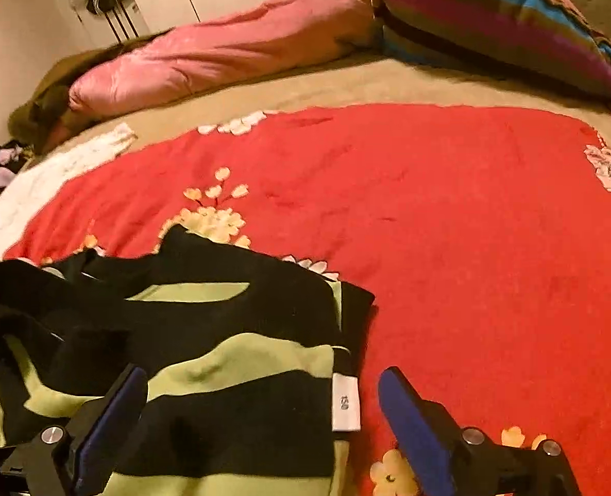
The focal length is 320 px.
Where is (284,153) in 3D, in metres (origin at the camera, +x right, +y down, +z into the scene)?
(-0.020, -0.101, 0.325)

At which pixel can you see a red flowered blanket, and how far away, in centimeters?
(472,235), 21.2 centimeters

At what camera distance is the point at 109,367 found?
167mm

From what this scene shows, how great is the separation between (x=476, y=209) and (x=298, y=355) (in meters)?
0.19

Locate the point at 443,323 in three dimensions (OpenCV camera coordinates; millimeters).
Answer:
(85, 43, 175)

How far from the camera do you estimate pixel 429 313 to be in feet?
0.59

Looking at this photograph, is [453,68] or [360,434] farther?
[453,68]

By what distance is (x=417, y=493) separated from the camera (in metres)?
0.11

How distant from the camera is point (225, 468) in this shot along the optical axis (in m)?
0.10

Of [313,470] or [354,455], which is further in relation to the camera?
[354,455]

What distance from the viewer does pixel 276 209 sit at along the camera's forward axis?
0.27 metres

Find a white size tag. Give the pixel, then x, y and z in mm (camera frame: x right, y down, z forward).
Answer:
[345,402], at (18, 63, 119)

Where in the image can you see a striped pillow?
(487, 19)

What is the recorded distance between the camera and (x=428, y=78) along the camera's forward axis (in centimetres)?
46.8

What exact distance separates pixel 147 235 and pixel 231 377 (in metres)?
0.22

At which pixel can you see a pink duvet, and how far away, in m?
(225, 55), 0.558 m

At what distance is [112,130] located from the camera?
641 mm

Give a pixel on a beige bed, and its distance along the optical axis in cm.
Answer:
(369,86), 46.8 cm

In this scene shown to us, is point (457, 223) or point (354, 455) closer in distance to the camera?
point (354, 455)

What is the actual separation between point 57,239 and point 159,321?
0.27 meters

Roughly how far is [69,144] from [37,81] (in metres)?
2.03

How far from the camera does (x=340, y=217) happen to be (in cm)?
24.9
